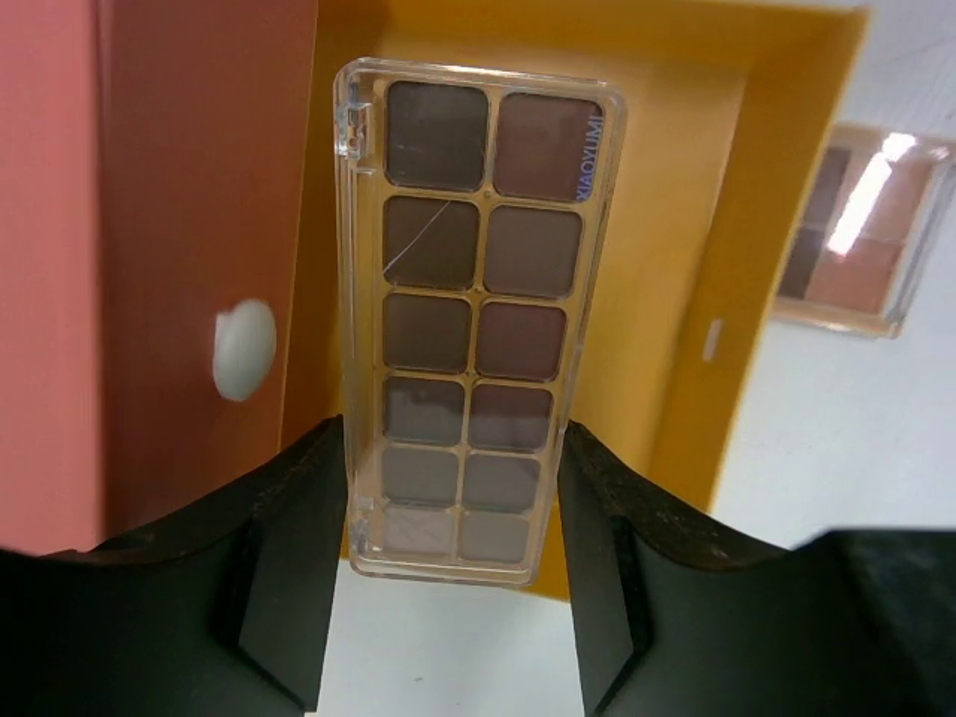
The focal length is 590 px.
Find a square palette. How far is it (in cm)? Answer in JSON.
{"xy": [475, 172], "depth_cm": 10.5}
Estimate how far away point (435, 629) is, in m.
0.279
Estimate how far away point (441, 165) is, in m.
0.104
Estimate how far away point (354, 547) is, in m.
0.157
